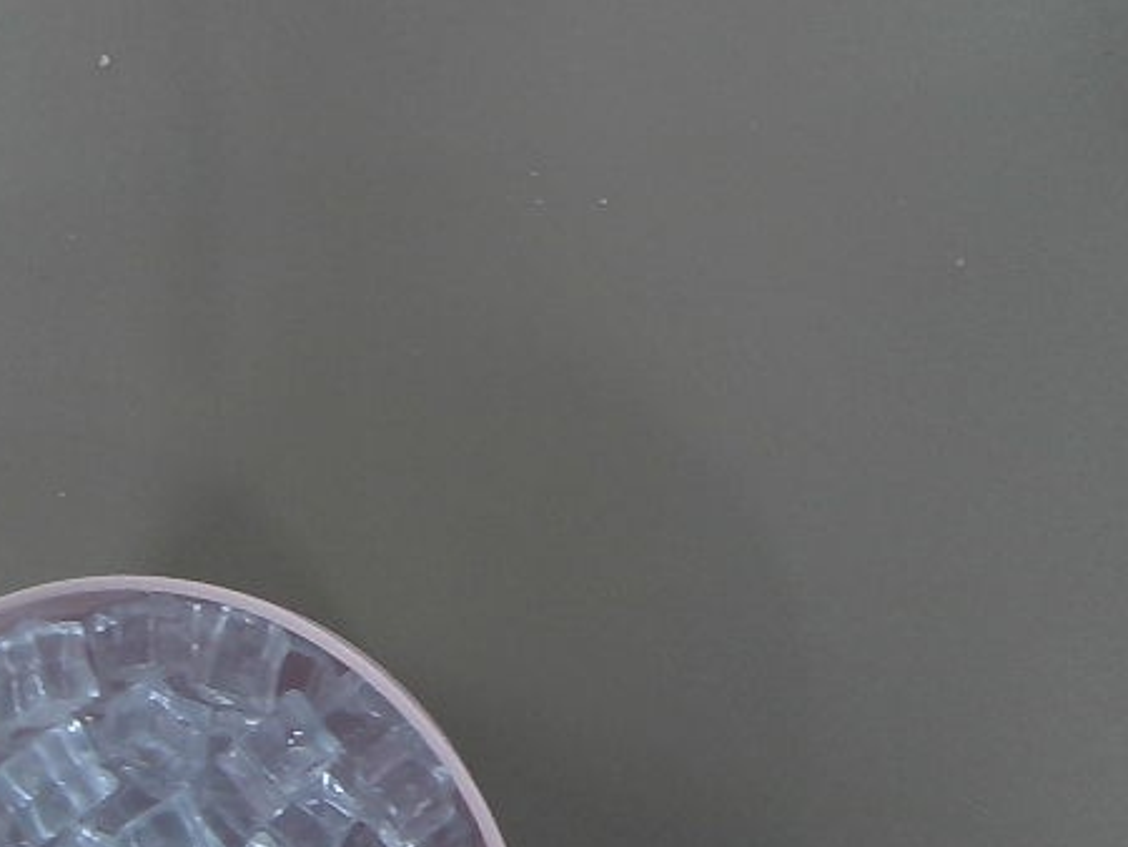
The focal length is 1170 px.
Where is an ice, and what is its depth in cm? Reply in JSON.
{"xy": [53, 780], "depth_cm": 31.5}
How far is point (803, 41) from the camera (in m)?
0.379
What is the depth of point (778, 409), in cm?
36.9
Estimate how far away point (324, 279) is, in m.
0.387
